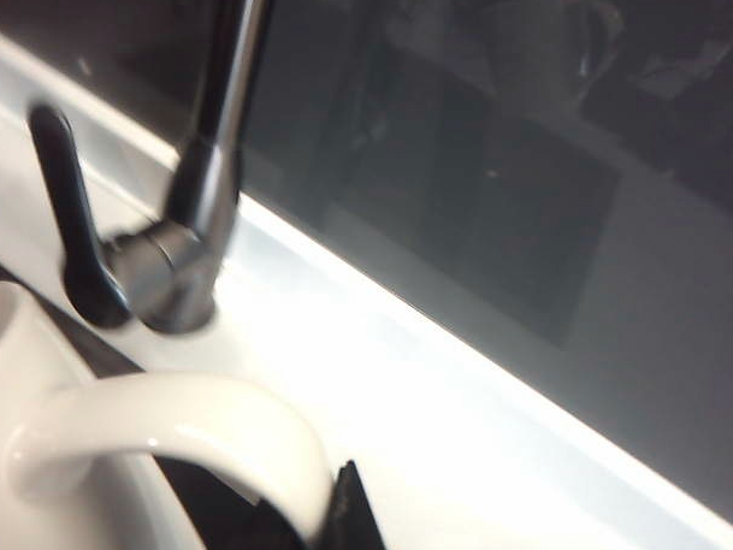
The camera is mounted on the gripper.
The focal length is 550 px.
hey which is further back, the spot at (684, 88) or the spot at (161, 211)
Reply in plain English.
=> It would be the spot at (161, 211).
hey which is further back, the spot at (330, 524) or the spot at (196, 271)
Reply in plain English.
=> It would be the spot at (196, 271).
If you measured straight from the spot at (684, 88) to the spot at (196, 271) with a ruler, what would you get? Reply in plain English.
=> 260 mm
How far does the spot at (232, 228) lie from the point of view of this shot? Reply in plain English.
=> Around 314 mm.
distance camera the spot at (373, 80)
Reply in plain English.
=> About 298 mm from the camera.
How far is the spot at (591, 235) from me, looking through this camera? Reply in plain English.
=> The spot at (591, 235) sits about 296 mm away.
